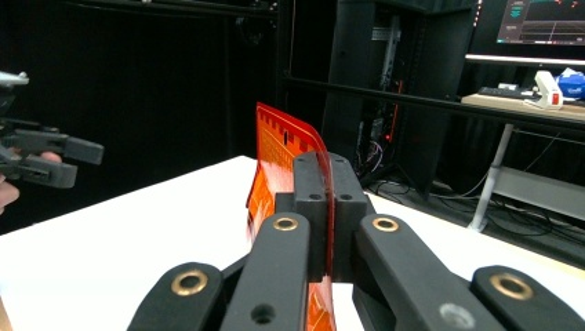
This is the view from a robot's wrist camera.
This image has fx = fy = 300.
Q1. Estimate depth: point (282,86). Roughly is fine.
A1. 1.61 m.

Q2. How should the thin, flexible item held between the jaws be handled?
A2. It should be gripped gently and moved slowly so that it does not crease or tear.

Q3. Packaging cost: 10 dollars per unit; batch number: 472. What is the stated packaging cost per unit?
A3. 10 dollars

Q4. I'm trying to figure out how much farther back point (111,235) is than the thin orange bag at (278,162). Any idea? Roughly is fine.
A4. 0.28 m.

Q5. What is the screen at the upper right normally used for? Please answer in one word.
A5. Display

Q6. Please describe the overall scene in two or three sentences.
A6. A dark gripper extends over a white table and holds a thin, orange-red item upright between its jaws. Another gripper-like device and part of a hand appear at the left edge. In the background there are black curtains, dark equipment with cables, and a desk with a screen above it.

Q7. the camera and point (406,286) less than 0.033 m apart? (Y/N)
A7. N.

